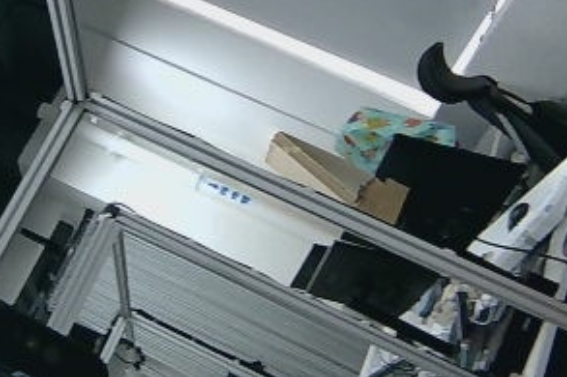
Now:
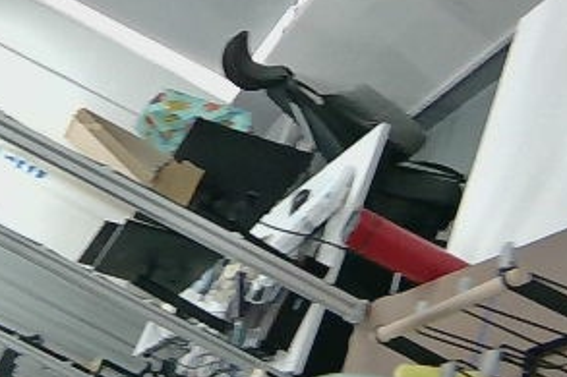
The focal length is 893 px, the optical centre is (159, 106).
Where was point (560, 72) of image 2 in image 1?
out of view
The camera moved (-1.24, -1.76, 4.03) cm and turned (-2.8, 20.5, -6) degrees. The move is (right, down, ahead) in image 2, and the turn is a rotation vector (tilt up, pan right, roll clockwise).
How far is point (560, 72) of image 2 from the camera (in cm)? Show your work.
Match in image 1: out of view, so can't triangulate
Depth by eye ~ 108.9 cm
